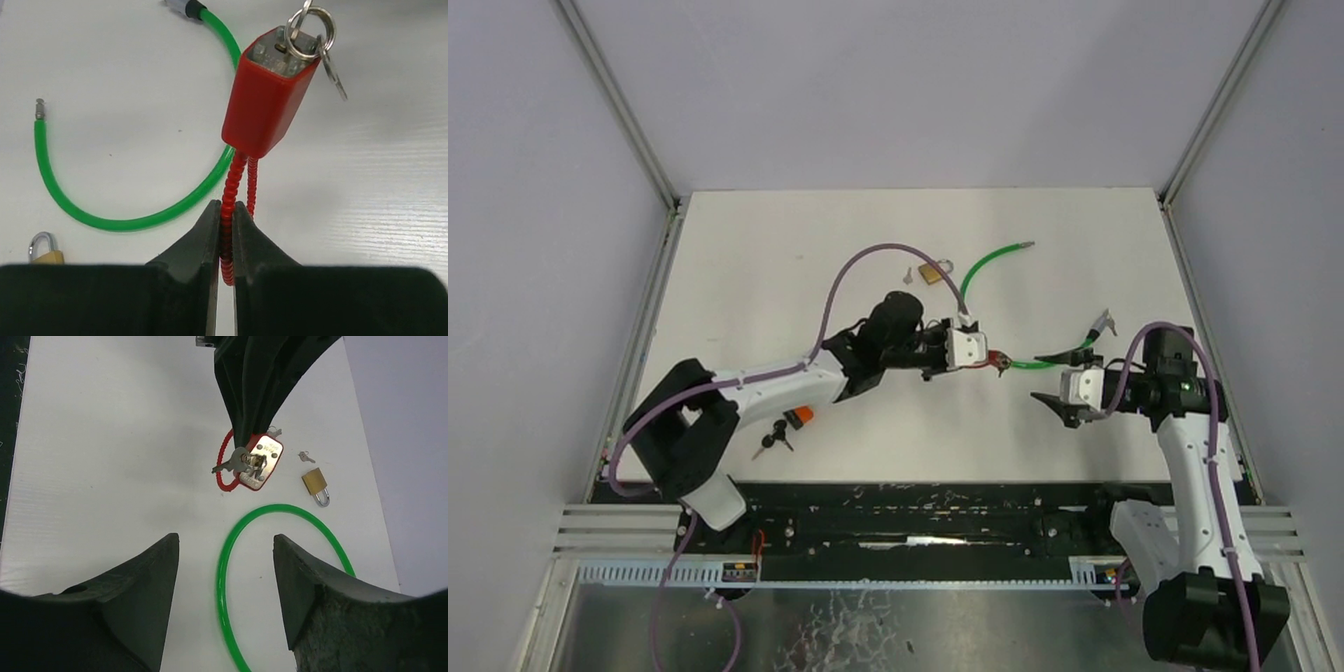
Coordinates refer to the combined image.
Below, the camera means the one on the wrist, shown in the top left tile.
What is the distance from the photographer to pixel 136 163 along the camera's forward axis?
0.353 m

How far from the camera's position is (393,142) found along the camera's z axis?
0.835 feet

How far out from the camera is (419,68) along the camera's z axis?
262 millimetres

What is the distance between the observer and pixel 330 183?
265mm

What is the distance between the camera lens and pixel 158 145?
34.8 cm

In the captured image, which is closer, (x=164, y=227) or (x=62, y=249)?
(x=164, y=227)

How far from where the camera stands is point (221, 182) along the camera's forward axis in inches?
12.06

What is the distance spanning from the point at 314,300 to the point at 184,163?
0.991ft

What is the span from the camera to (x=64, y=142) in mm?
408

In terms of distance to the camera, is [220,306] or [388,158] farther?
[220,306]

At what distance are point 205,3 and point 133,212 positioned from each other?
264 millimetres

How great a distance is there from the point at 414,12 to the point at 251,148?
0.281 metres

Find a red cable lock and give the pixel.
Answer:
[267,103]

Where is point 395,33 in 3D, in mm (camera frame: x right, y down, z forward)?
(158, -125, 279)

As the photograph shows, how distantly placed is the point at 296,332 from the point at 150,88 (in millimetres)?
375

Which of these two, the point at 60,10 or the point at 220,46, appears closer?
the point at 220,46

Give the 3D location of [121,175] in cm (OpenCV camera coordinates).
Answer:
(-11.7, 0.9, 35.7)

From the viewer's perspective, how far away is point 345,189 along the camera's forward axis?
10.22 inches
